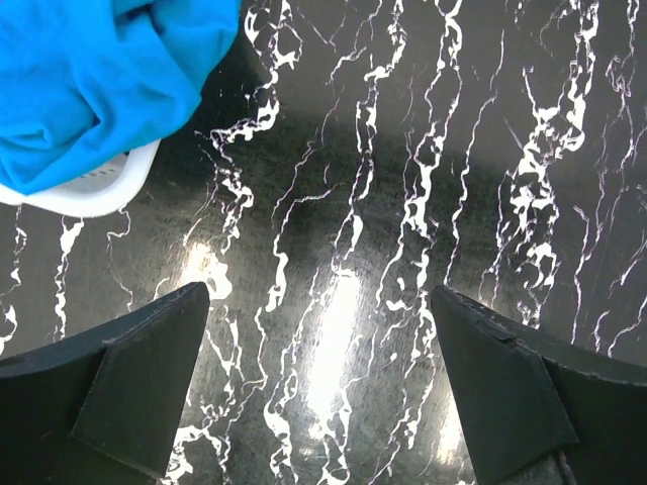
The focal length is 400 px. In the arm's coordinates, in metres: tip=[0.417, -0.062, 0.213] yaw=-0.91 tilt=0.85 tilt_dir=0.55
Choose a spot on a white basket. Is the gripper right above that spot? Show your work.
White basket: at (96, 195)
Spot straight below the gripper: (293, 262)
Gap right in the picture ≈ -0.119 m
Gap up in the picture ≈ 0.046 m
Picture right, in the arm's axes = (cos(yaw), sin(yaw)) = (cos(-0.91), sin(-0.91)) = (0.614, -0.790)
Picture up, in the arm's axes = (-sin(yaw), cos(yaw)) = (0.790, 0.614)
Move = gap right · picture right + gap up · picture up = -0.119 · (0.614, -0.790) + 0.046 · (0.790, 0.614) = (-0.037, 0.122) m
Goal = tip + move = (0.417, -0.062) + (-0.037, 0.122) = (0.380, 0.060) m
Distance to move = √((-0.037)² + 0.122²) = 0.127 m
Lined up (within 0.02 m)? 0.127 ≥ 0.02, so no
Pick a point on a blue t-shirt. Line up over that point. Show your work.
Blue t-shirt: at (92, 71)
Spot straight below the gripper: (293, 262)
Gap right in the picture ≈ -0.115 m
Gap up in the picture ≈ 0.111 m
Picture right, in the arm's axes = (cos(yaw), sin(yaw)) = (cos(-0.91), sin(-0.91)) = (0.614, -0.790)
Picture up, in the arm's axes = (-sin(yaw), cos(yaw)) = (0.790, 0.614)
Move = gap right · picture right + gap up · picture up = -0.115 · (0.614, -0.790) + 0.111 · (0.790, 0.614) = (0.017, 0.159) m
Goal = tip + move = (0.417, -0.062) + (0.017, 0.159) = (0.434, 0.097) m
Distance to move = √(0.017² + 0.159²) = 0.160 m
Lined up before the move (within 0.02 m)? 0.160 ≥ 0.02, so no
